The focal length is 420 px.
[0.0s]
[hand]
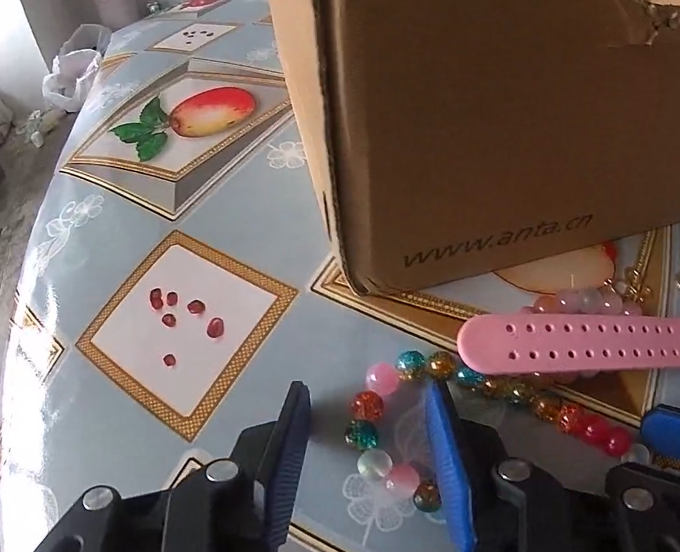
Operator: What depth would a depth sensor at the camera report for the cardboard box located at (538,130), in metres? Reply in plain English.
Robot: Measured from the camera, the cardboard box located at (538,130) is 0.097 metres away.
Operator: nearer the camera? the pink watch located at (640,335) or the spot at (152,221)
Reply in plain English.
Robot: Looking at the pink watch located at (640,335) and the spot at (152,221), what sits nearer the lens is the pink watch located at (640,335).
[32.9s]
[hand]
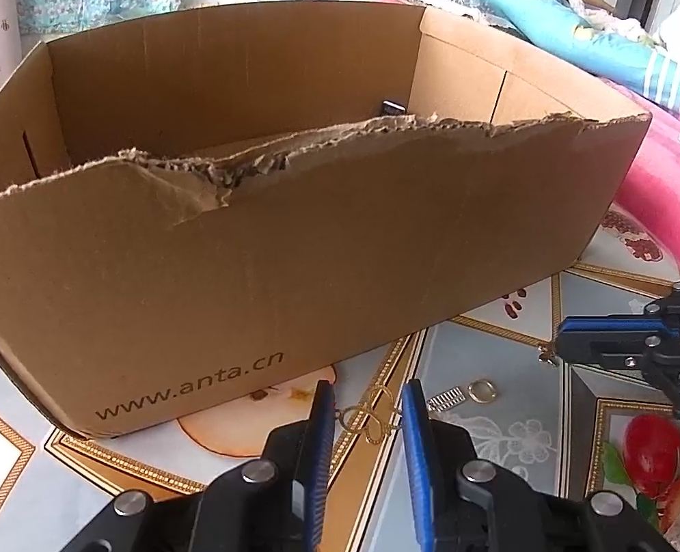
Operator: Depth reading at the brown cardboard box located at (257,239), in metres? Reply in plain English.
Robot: In this image, the depth of the brown cardboard box located at (257,239) is roughly 0.111 metres.
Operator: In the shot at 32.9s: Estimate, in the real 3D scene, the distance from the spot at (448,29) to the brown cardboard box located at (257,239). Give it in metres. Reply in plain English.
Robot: A string stretched from the spot at (448,29) to the brown cardboard box located at (257,239) would measure 0.276 metres.
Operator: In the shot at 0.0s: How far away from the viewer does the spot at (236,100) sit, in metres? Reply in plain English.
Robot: The spot at (236,100) sits 0.238 metres from the camera.
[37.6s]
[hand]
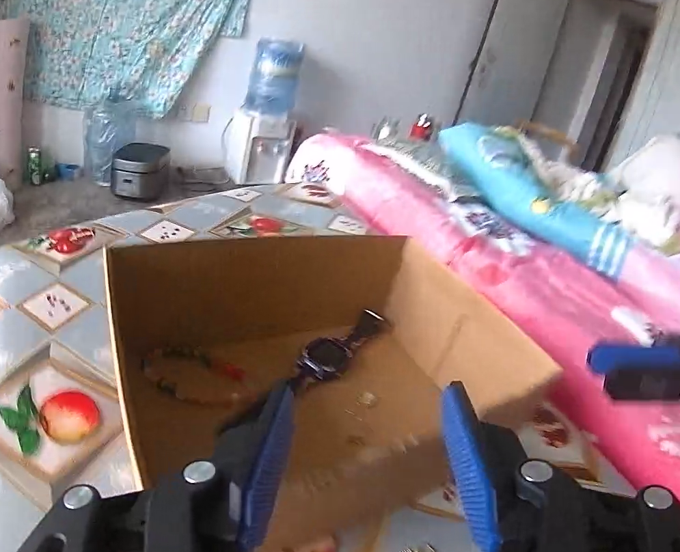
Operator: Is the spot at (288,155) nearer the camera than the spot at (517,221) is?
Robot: No.
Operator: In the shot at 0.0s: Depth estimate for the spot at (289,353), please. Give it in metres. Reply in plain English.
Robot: The z-distance from the camera to the spot at (289,353) is 0.142 metres.
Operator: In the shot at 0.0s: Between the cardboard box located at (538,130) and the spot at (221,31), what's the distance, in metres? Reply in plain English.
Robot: The estimated distance from the spot at (221,31) to the cardboard box located at (538,130) is 0.322 metres.
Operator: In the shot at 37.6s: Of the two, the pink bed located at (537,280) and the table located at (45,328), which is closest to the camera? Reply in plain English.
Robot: The pink bed located at (537,280) and the table located at (45,328) differ in depth, and the closer of them is the table.
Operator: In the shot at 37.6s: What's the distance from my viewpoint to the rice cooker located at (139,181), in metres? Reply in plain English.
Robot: The rice cooker located at (139,181) lies at roughly 1.613 metres from the camera.
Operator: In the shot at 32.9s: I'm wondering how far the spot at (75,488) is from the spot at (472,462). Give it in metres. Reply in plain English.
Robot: The direct distance between the spot at (472,462) and the spot at (75,488) works out to 0.150 metres.
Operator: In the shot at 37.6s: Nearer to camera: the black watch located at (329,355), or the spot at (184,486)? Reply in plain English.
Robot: Looking at the black watch located at (329,355) and the spot at (184,486), the camera sits closer to the spot at (184,486).
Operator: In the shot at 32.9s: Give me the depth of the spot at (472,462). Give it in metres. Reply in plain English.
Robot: The depth of the spot at (472,462) is 0.080 metres.
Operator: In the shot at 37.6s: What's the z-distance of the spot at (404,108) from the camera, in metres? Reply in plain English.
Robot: The z-distance from the camera to the spot at (404,108) is 2.449 metres.
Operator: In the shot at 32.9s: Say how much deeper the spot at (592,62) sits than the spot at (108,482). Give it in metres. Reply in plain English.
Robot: Seen from the camera, the spot at (592,62) lies further off than the spot at (108,482) by about 0.459 metres.
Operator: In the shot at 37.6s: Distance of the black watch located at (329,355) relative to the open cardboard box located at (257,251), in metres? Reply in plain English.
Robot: The Euclidean distance from the open cardboard box located at (257,251) to the black watch located at (329,355) measures 0.121 metres.
